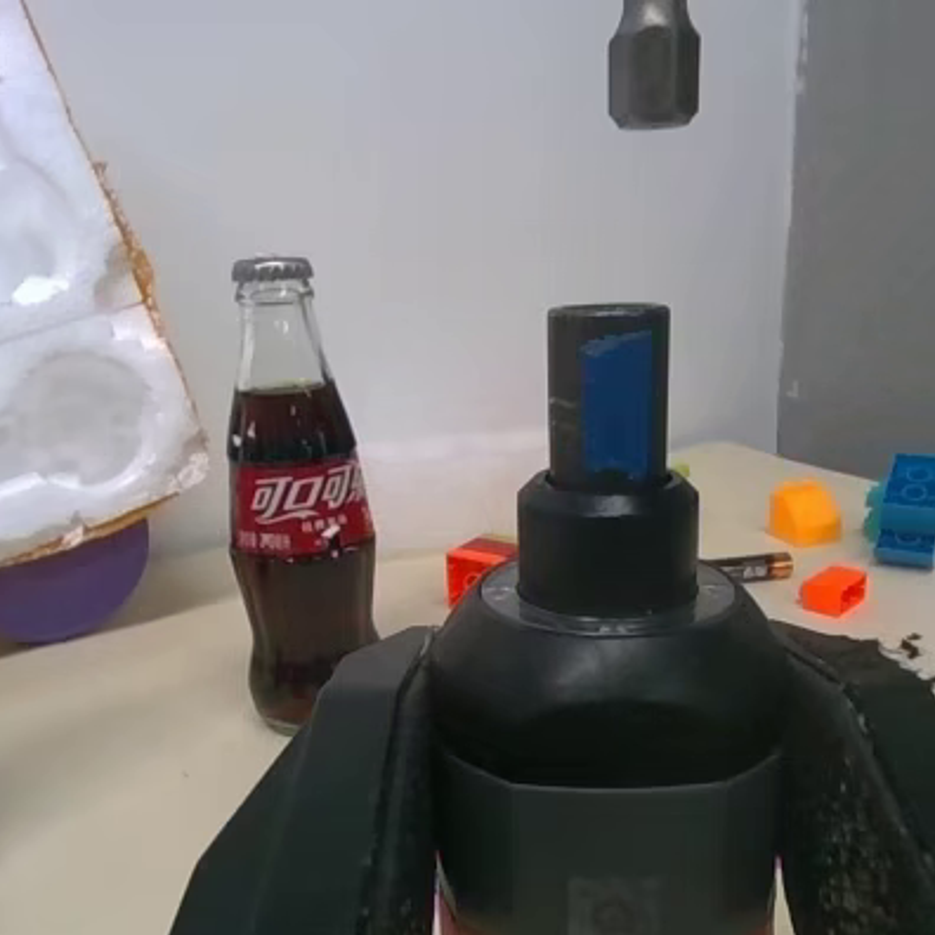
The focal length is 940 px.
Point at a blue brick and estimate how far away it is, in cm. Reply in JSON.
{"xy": [914, 485], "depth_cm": 51.8}
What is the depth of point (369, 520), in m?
0.376
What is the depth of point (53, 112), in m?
0.400
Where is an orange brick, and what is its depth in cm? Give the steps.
Pixel: (837, 589)
Endpoints: (801, 590), (865, 590)
Span in the image = 865 - 801 = 64 px
Physical span ≈ 3.3 cm
Distance = focal length * physical span / span in the image = 940 * 3.3 / 64 = 48.5 cm
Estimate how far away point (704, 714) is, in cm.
7.8
